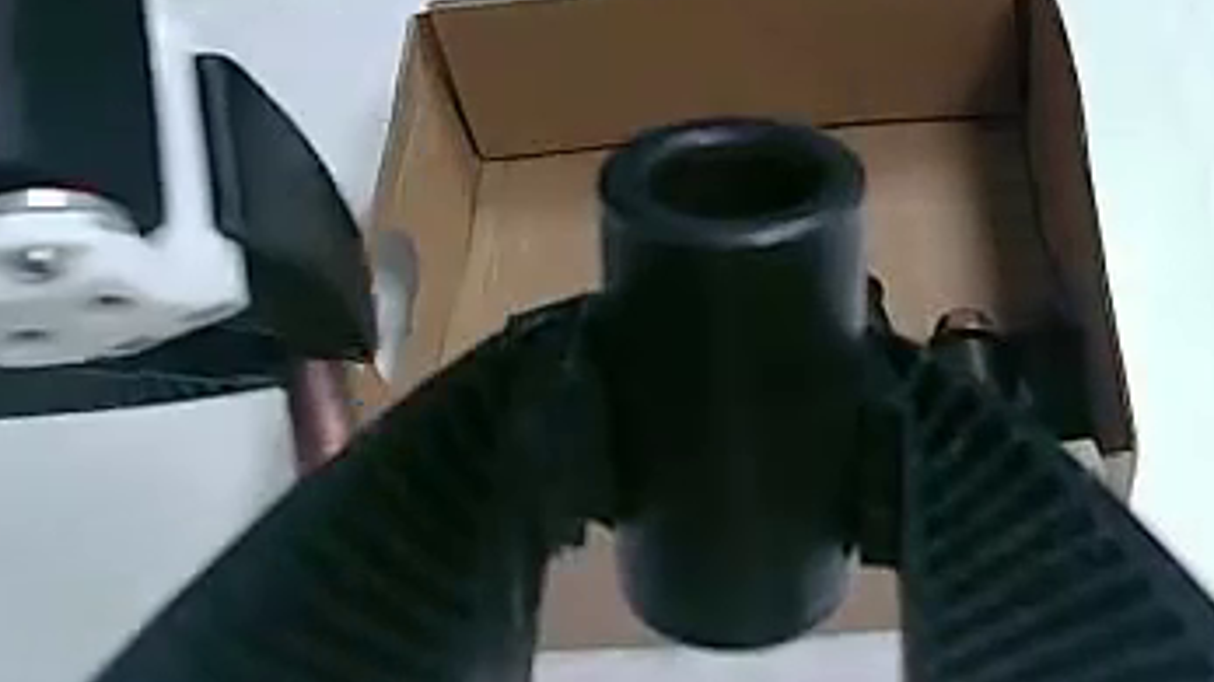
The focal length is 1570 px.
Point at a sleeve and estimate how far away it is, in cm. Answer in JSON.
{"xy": [729, 306], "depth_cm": 12.4}
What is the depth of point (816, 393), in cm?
13.0
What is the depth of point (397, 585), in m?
0.100
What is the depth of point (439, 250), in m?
0.482
